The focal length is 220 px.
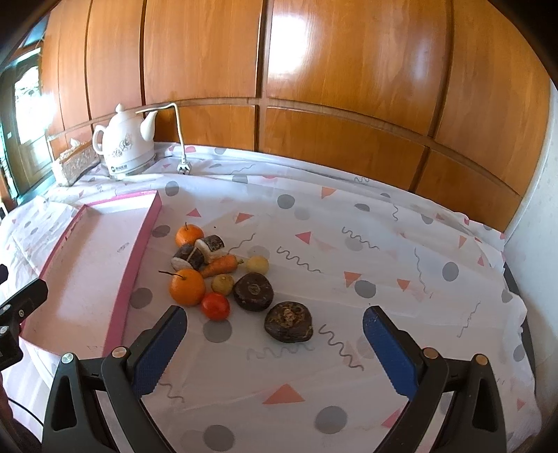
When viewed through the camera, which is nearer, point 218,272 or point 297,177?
point 218,272

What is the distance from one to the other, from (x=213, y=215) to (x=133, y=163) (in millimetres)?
322

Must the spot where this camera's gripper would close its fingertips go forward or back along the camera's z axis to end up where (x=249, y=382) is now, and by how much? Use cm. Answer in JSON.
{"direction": "forward", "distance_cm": 3.9}

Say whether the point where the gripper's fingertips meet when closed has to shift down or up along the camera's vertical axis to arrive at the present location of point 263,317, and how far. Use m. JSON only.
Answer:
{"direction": "down", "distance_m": 0.044}

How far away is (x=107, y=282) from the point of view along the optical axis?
0.22 m

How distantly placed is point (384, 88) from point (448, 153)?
20.7 centimetres

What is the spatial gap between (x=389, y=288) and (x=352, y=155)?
12.11 inches

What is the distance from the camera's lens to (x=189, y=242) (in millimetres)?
259

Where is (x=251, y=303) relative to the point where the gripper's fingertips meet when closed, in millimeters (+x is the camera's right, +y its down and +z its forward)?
(-24, 26, 88)

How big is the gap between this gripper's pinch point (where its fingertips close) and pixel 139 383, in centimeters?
9.2

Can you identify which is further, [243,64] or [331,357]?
[243,64]

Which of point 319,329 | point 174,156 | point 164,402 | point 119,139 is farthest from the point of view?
point 174,156

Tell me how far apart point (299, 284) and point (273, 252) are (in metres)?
0.06

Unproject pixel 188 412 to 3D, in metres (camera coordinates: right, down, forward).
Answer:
(-0.077, 0.152, 0.136)

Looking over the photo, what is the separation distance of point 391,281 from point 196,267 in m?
0.26

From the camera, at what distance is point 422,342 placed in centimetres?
20.0

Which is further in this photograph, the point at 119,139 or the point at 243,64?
the point at 119,139

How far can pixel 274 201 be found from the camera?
0.38 metres

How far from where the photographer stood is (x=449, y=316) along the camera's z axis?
22.1 centimetres

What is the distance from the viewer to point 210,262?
25.6 cm

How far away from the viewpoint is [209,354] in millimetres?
184

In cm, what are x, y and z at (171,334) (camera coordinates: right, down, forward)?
(-4.9, 4.4, 8.7)

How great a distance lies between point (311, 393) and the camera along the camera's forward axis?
0.16 meters

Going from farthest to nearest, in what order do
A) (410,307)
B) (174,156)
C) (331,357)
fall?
(174,156), (410,307), (331,357)

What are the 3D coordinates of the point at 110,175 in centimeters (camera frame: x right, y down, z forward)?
(-46.4, -19.2, 45.3)

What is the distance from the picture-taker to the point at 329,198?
368 mm

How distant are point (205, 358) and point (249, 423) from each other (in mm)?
77
